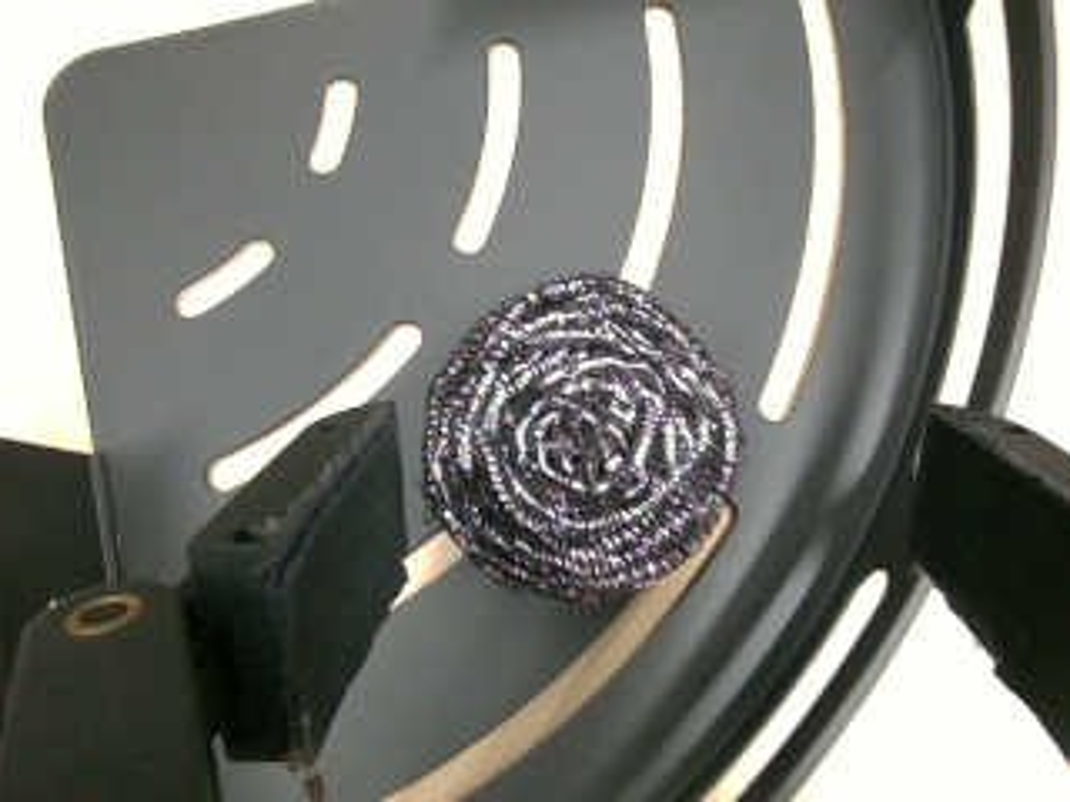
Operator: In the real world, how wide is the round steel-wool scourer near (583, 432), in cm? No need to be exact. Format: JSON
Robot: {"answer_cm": 6}
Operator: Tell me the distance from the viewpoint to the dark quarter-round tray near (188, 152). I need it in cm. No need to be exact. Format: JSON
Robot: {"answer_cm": 18}
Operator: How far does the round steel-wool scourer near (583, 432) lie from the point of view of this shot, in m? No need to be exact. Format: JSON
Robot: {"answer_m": 0.12}
